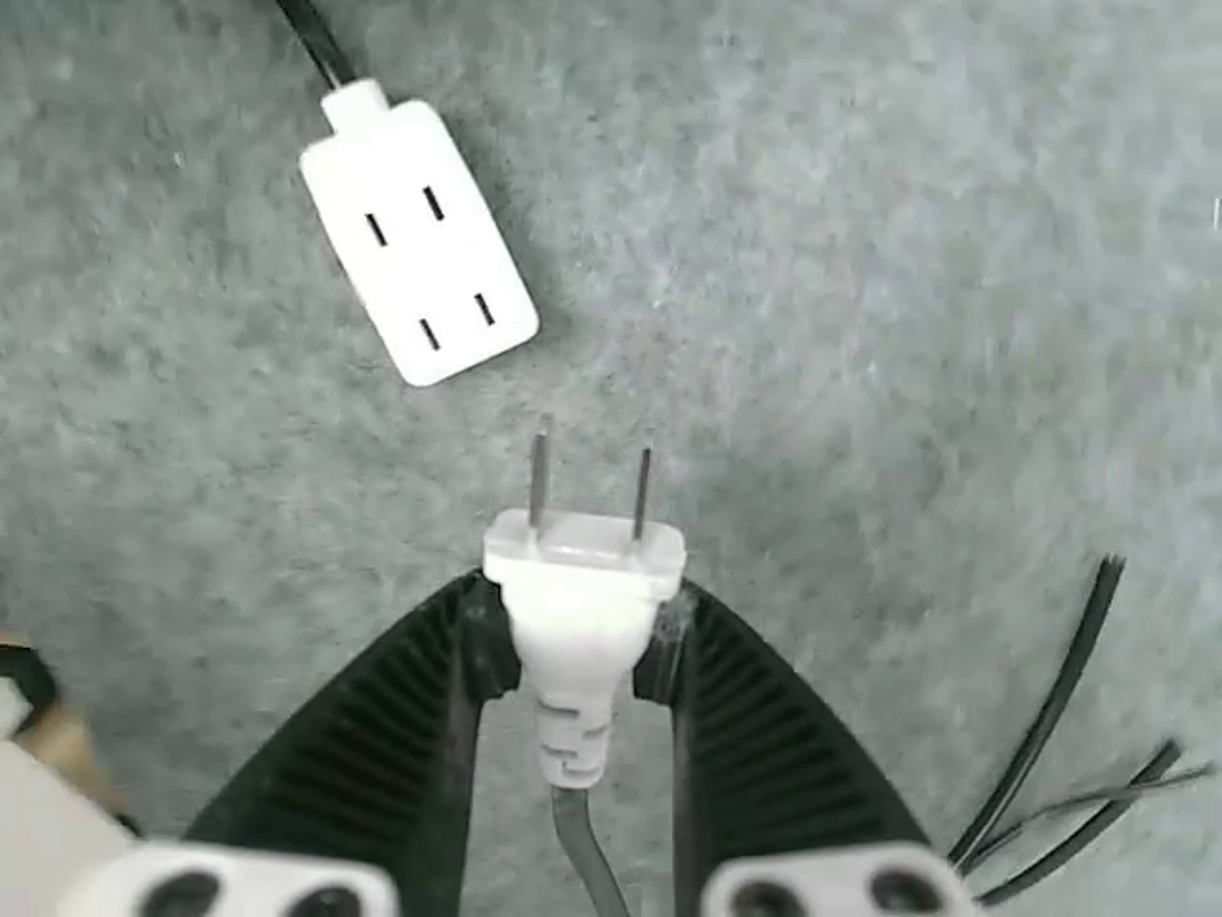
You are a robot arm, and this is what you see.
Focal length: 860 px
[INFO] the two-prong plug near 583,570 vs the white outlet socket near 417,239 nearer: two-prong plug
